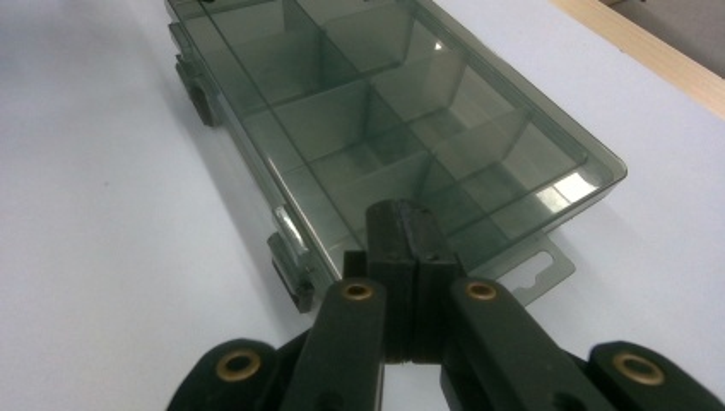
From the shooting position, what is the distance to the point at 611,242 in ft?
0.623

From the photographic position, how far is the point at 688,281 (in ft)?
0.595

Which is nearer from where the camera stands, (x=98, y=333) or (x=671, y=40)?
(x=98, y=333)

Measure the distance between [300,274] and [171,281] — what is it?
2.57 inches

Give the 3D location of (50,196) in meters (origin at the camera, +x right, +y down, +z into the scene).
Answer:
(-0.147, -0.005, 0.174)

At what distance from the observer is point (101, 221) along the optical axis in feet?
0.555

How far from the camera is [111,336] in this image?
0.143 meters

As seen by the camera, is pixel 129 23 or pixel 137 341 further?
pixel 129 23

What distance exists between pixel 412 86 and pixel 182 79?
11.7 centimetres

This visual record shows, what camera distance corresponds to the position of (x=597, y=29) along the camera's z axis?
34.3cm

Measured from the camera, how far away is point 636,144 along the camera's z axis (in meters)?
0.231

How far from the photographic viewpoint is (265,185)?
14.8 centimetres

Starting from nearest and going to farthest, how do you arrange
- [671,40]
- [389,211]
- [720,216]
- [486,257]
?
1. [389,211]
2. [486,257]
3. [720,216]
4. [671,40]

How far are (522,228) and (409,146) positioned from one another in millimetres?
59

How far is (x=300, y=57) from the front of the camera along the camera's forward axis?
200 millimetres

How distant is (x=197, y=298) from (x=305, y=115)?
92mm

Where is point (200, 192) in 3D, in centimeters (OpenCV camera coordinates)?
(-7.9, -0.7, 18.2)

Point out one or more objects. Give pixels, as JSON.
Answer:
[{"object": "box", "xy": [411, 112]}]
